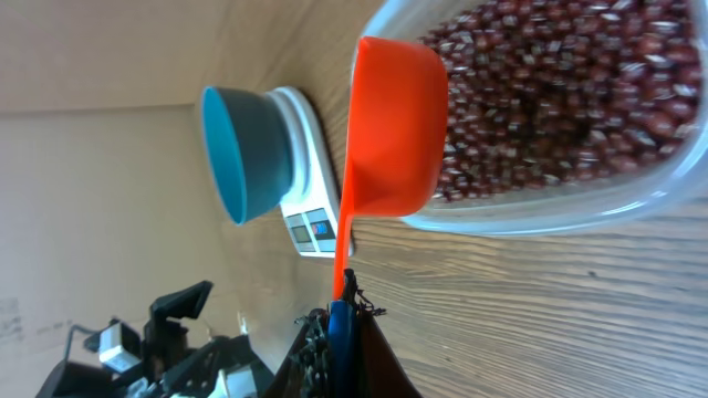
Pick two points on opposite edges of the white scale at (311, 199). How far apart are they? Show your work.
True size ≈ 21.2 cm
Opposite edges: (294, 88), (316, 256)
Size in the image = √((316 - 294)² + (256 - 88)²) = 169 px
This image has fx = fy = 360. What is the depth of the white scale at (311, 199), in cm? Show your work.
Distance = focal length · true size / size in the image = 360 · 21.2 / 169 = 45.2 cm
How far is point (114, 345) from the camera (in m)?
0.404
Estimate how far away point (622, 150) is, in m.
0.129
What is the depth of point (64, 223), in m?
0.950
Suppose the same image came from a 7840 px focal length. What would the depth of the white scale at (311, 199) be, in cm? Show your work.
Distance = focal length · true size / size in the image = 7840 · 21.2 / 169 = 983.5 cm
